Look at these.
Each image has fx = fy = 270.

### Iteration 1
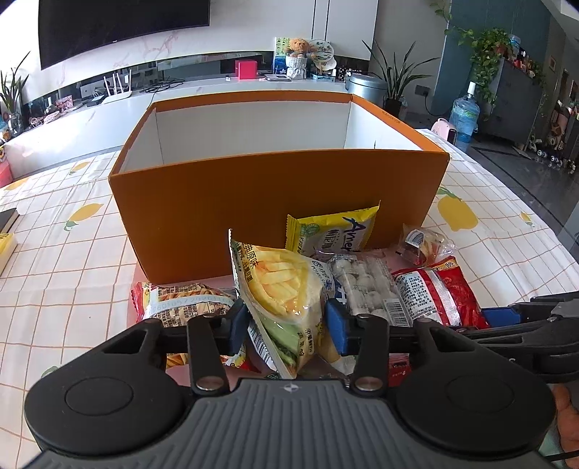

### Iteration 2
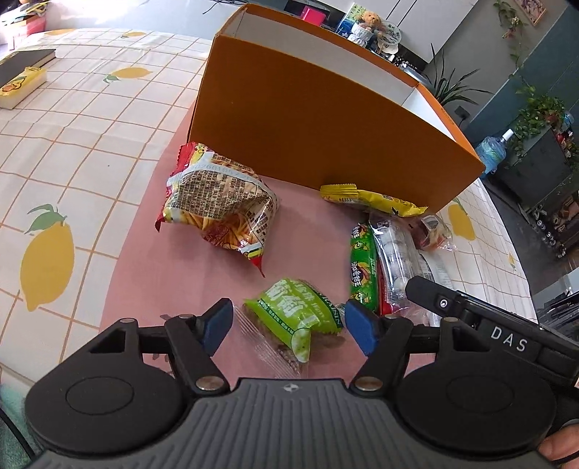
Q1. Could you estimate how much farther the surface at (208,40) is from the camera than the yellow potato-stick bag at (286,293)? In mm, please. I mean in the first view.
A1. roughly 1178mm

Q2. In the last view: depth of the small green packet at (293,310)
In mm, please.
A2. roughly 145mm

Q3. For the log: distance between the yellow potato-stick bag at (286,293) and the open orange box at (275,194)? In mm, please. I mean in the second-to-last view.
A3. roughly 83mm

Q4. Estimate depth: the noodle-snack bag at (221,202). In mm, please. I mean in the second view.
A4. roughly 159mm

